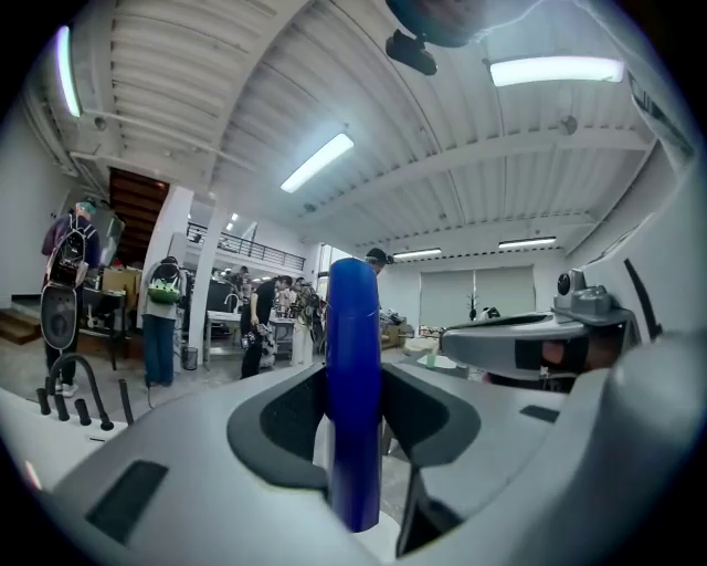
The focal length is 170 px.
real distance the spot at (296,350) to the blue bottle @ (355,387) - 3.00 m
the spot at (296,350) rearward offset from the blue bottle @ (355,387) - 2.59 m
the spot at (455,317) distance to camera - 4.31 m
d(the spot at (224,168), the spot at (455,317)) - 6.12 m
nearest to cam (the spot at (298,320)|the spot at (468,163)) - The spot at (468,163)
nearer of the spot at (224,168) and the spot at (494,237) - The spot at (224,168)
